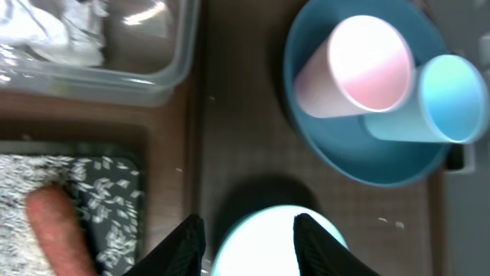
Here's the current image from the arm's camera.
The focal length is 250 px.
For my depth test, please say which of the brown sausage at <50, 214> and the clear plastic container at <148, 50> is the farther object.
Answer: clear plastic container
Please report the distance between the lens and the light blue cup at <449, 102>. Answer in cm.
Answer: 23.9
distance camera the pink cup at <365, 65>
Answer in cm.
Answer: 22.6
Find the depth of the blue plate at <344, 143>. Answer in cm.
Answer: 27.2
